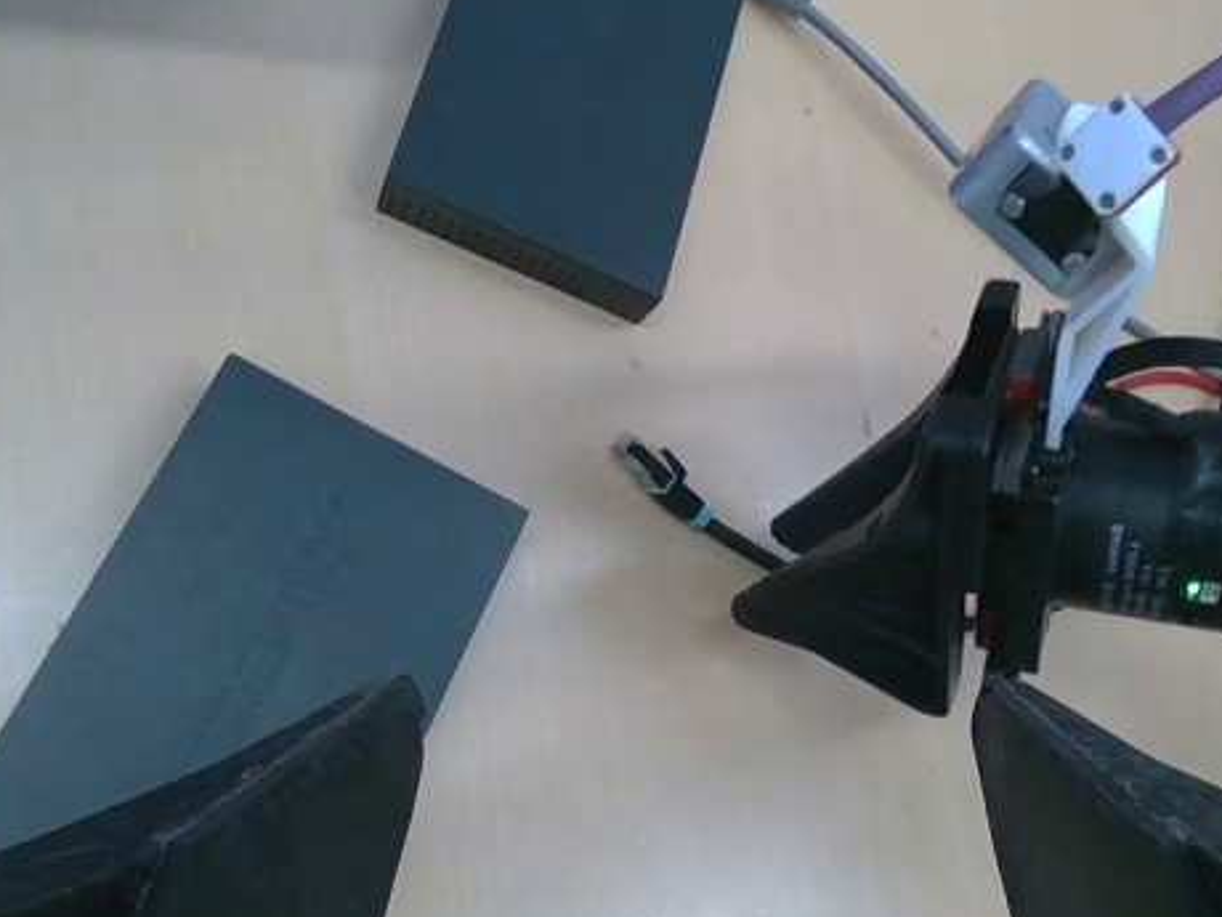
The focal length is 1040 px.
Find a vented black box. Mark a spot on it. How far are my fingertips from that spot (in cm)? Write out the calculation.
Where the fingertips would meet: pixel (696, 697), depth ~ 14.9 cm
Vented black box: pixel (561, 110), depth ~ 35.6 cm
Ahead = object depth - fingertip depth = 35.6 - 14.9 = 20.7 cm
Right of the fingertips ~ -5.5 cm
Down from the fingertips ~ -17.9 cm
Distance = sqrt(ahead**2 + right**2 + down**2) = sqrt(20.7**2 + (-5.5)**2 + (-17.9)**2) = 27.9 cm
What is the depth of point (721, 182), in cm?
41.1
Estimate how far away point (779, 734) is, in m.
0.388
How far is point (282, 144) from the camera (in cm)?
33.6
